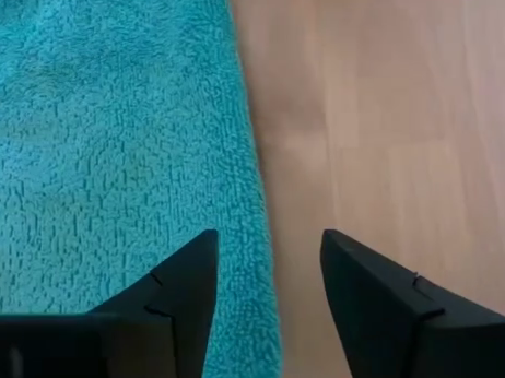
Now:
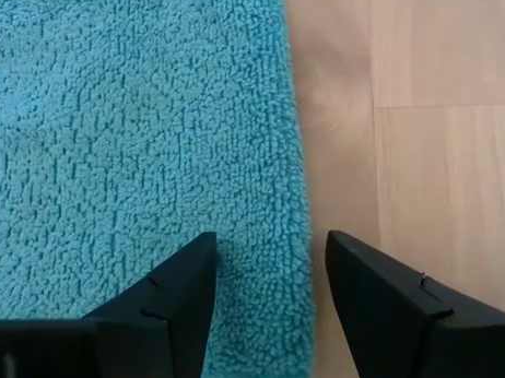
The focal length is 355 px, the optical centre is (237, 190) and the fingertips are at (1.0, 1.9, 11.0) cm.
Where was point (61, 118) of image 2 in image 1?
[76, 181]
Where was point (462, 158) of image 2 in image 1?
[402, 185]
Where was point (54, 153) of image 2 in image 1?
[73, 211]
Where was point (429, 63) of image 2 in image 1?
[372, 111]
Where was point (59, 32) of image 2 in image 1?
[69, 111]
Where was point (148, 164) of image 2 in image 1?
[147, 213]
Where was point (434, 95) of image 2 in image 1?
[378, 138]
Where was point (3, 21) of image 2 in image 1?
[26, 106]
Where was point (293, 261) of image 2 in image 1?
[259, 284]
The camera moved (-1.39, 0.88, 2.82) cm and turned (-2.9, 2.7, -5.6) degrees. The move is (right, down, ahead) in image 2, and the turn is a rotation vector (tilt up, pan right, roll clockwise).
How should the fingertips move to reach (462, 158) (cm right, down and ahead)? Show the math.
Match in image 1: (402, 185)
Lens distortion: small
Corrected for the turn = (402, 185) rotated by (2.9, -2.7, 5.6) degrees = (383, 182)
Disparity in x = 383 − 462 = -79 px
Pixels from centre = 383 − 237 = 146 px
Depth = (focal length × move right − pixels from centre × move ahead) / disparity = (355 × (-1.39) − 146 × 2.82) / (-79) = (-493.45 − 411.72) / (-79) = -905.17 / (-79) = 11.5 cm
Right of the camera = (x − centre x) × depth / focal length = (462 − 237) × 11.5 / 355 = 7.3 cm
Down from the camera = (y − centre y) × depth / focal length = (158 − 190) × 11.5 / 355 = -1.0 cm
Offset = (right, down, depth) − fingertips = (7.3, -1.0, 11.5) − (1.0, 1.9, 11.0) = (6.3, -2.9, 0.5) cm
Between the fingers? no
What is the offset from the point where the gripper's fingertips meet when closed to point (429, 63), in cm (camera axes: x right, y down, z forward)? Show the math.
Match in image 1: (372, 111)
Lens distortion: small
Corrected for the turn = (372, 111) rotated by (2.9, -2.7, 5.6) degrees = (362, 106)
Disparity in x = 362 − 429 = -67 px
Pixels from centre = 362 − 237 = 125 px
Depth = (focal length × move right − pixels from centre × move ahead) / disparity = (355 × (-1.39) − 125 × 2.82) / (-67) = (-493.45 − 352.5) / (-67) = -845.95 / (-67) = 12.6 cm
Right of the camera = (x − centre x) × depth / focal length = (429 − 237) × 12.6 / 355 = 6.8 cm
Down from the camera = (y − centre y) × depth / focal length = (63 − 190) × 12.6 / 355 = -4.5 cm
Offset = (right, down, depth) − fingertips = (6.8, -4.5, 12.6) − (1.0, 1.9, 11.0) = (5.8, -6.4, 1.6) cm
Between the fingers? no
